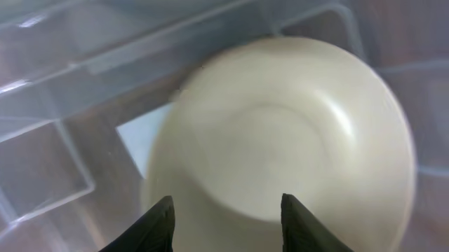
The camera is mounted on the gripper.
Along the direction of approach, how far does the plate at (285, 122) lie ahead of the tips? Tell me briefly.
That'd be 129 mm.
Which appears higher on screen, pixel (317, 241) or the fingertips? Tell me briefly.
The fingertips are higher in the camera image.
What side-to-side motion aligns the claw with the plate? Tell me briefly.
60 mm right or so.
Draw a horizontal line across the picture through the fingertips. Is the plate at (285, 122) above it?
Yes.
